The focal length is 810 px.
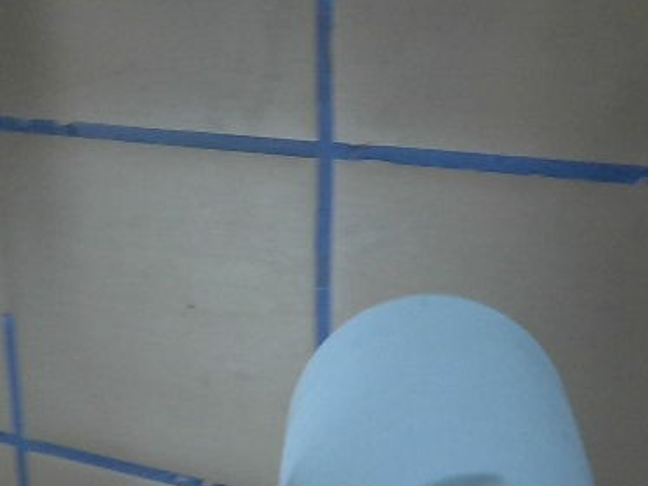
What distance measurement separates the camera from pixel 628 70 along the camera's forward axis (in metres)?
0.397

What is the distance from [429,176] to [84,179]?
238 millimetres

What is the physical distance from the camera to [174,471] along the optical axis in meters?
0.570

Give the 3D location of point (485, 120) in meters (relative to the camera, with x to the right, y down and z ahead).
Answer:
(0.087, -0.066, 0.431)

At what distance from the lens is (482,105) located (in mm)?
430

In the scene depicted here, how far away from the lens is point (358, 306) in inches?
19.11

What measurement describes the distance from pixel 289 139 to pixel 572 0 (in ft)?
0.580

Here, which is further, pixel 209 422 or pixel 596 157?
pixel 209 422

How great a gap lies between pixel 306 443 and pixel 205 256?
1.244 feet

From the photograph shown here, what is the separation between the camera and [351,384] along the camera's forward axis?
0.155 m

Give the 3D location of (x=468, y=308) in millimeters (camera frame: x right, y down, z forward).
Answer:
(31, 14, 171)

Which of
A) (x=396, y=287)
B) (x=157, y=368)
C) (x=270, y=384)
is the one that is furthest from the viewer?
(x=157, y=368)

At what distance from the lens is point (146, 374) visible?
22.11 inches

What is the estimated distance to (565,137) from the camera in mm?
416

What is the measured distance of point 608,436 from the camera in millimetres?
440

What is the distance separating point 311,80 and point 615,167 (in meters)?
0.177

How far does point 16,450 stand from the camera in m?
0.627

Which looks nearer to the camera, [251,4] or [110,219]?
[251,4]

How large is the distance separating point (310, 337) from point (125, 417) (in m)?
0.163

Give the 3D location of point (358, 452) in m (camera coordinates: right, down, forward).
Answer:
(0.006, 0.035, 0.135)

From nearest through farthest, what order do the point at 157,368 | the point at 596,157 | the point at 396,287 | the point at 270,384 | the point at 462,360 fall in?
the point at 462,360 → the point at 596,157 → the point at 396,287 → the point at 270,384 → the point at 157,368

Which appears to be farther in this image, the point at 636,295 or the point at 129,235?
the point at 129,235

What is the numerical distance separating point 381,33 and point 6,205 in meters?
0.300
